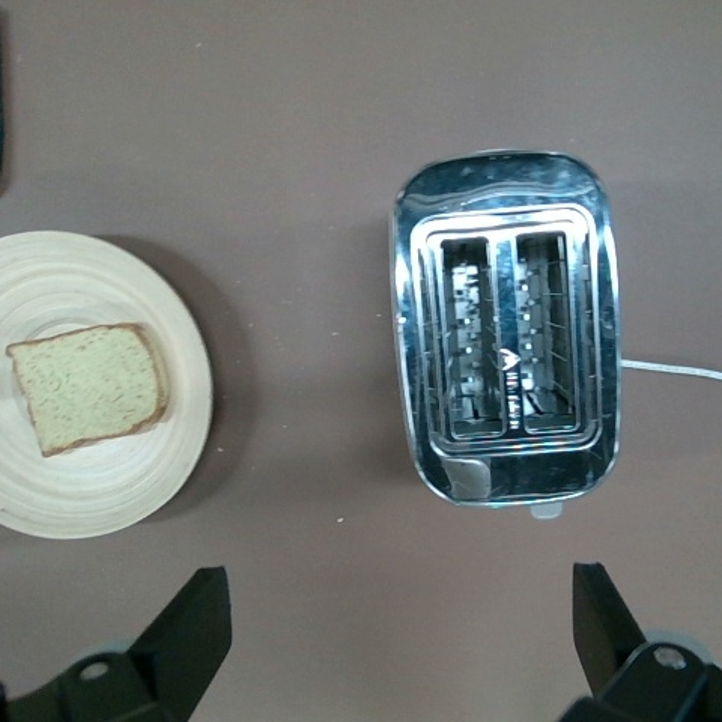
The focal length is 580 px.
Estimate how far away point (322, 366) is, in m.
0.595
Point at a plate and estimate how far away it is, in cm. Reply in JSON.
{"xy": [91, 482], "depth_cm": 59.2}
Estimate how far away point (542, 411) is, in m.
0.475
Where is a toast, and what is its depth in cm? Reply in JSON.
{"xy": [87, 388], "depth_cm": 57.8}
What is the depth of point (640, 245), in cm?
57.0
